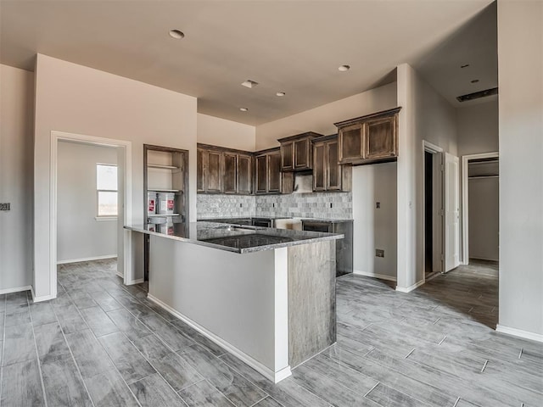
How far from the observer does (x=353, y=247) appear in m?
5.04

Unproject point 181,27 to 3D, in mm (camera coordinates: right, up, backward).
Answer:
(-959, 1885, -3025)

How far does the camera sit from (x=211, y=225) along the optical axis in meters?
3.49

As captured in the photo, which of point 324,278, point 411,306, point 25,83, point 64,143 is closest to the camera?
point 324,278

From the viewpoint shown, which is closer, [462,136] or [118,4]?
[118,4]

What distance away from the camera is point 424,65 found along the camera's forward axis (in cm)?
393

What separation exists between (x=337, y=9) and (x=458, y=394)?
3296 millimetres

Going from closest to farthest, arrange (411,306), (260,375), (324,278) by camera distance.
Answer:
1. (260,375)
2. (324,278)
3. (411,306)

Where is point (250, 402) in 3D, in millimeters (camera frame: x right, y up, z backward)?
(-126, -1205, -1711)

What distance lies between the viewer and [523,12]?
2.57 m

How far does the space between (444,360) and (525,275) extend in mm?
1186

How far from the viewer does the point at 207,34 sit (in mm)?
3152

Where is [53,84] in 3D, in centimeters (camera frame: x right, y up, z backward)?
(-284, 155, -367)

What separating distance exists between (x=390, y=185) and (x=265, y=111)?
2916 mm

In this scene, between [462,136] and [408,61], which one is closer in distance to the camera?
[408,61]

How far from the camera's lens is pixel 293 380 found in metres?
1.92

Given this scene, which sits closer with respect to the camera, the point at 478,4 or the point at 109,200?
the point at 478,4

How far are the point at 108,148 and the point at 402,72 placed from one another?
5.89m

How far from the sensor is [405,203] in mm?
3863

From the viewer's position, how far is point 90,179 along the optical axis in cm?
599

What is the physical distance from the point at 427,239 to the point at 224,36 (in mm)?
4917

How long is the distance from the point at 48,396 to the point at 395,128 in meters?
4.37

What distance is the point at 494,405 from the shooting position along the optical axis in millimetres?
1696
